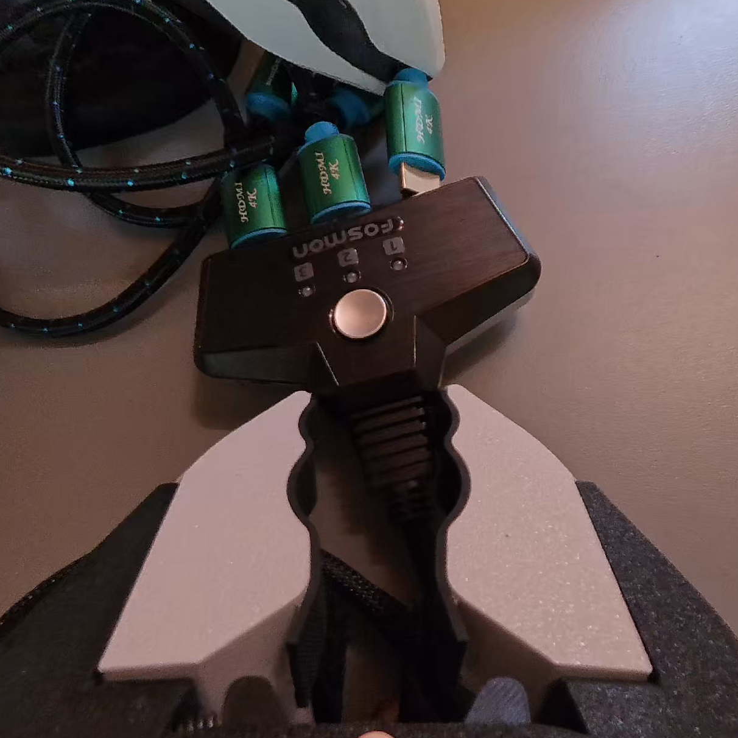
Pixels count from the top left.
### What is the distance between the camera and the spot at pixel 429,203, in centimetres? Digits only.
14.6

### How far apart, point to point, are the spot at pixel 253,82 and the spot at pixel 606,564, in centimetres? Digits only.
18.8

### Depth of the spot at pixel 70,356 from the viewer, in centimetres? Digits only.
18.0

